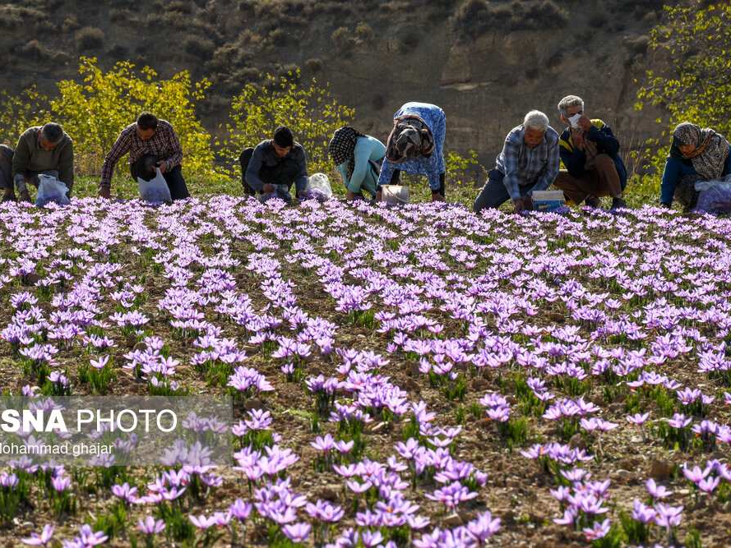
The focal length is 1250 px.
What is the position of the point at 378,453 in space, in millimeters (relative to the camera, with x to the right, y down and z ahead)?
(66, 908, 6309)

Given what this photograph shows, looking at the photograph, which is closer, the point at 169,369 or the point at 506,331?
the point at 169,369

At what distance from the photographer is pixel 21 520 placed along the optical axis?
5.27 meters

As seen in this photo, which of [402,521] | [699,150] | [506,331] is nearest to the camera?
[402,521]

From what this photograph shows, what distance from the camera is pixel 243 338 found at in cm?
997

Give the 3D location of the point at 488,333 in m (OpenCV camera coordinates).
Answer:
(0.93, 0.46, 9.53)

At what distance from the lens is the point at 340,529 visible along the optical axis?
517 cm

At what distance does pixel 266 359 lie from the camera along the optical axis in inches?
362

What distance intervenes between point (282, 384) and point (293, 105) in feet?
147

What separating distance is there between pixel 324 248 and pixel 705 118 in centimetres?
2052

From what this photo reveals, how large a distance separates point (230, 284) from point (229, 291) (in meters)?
0.37

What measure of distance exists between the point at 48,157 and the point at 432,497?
1948cm

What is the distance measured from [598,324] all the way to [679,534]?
18.1ft

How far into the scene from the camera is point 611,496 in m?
5.71

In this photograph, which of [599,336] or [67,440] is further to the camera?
[599,336]

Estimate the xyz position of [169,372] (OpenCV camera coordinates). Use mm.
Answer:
(-1222, 616, 7800)

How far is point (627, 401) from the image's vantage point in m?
7.39

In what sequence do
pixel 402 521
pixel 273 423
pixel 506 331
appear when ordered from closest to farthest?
pixel 402 521 < pixel 273 423 < pixel 506 331

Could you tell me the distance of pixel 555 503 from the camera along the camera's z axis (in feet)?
18.4

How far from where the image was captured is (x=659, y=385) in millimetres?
7868

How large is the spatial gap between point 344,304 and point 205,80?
38.5 m

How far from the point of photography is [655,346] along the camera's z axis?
8.80 m

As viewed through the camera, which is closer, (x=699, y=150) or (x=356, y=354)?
(x=356, y=354)
